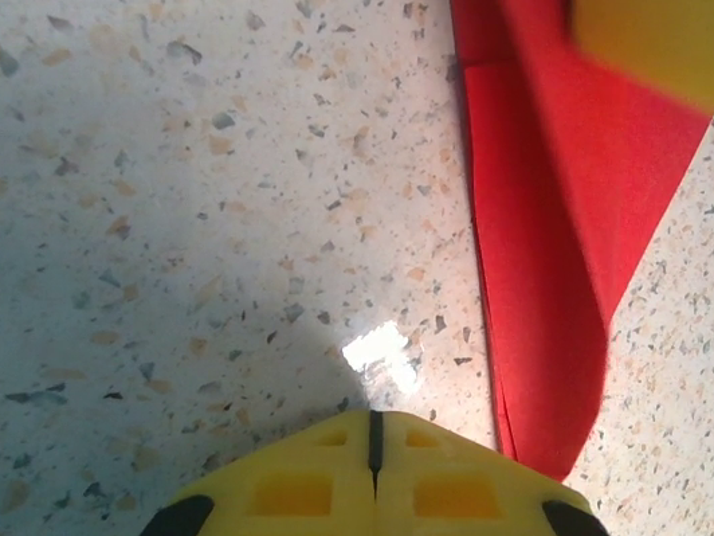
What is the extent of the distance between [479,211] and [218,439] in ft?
0.201

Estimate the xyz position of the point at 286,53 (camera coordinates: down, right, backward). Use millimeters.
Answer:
(-33, -11, -79)

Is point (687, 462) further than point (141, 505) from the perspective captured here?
Yes

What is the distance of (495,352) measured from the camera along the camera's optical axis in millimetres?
107

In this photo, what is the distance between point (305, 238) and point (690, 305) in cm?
11.2

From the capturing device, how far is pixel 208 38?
74 mm

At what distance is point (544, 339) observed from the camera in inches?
4.38

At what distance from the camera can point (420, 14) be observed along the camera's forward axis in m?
0.088

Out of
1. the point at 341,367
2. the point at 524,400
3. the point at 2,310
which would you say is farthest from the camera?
the point at 524,400

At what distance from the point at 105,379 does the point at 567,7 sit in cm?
10.1

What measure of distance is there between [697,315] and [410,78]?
10.7 cm

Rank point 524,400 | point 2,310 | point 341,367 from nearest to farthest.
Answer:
point 2,310
point 341,367
point 524,400

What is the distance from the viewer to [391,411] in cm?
9.8

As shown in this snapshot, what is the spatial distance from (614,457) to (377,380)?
0.076 metres

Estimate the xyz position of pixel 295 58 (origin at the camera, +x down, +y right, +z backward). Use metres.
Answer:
(-0.032, -0.009, -0.080)

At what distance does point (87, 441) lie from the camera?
0.247 feet

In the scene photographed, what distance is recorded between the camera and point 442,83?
0.303 ft

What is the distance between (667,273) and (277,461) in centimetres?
11.0

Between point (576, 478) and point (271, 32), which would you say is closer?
point (271, 32)

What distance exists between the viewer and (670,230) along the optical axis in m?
0.128

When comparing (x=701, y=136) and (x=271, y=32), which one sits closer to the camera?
(x=271, y=32)

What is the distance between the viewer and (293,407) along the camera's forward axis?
0.293ft

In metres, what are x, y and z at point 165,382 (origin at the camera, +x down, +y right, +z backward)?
(0.017, -0.029, -0.079)
